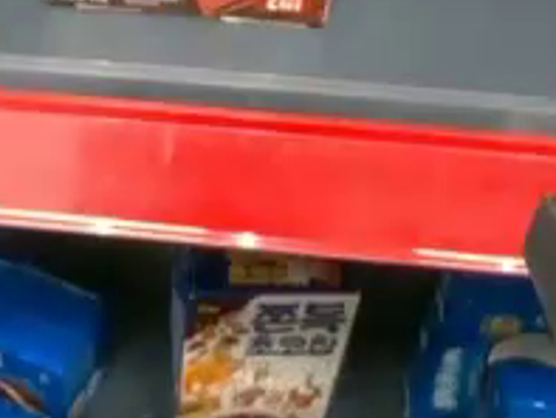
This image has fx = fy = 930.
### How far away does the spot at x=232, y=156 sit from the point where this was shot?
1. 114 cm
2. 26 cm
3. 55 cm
2. 26 cm

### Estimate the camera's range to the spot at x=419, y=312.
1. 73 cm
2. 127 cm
1. 73 cm

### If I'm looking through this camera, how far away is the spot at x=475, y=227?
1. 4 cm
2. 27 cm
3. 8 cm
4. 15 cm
2. 27 cm

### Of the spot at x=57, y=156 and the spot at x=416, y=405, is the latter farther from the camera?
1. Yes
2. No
1. Yes

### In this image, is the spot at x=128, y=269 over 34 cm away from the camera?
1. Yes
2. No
1. Yes

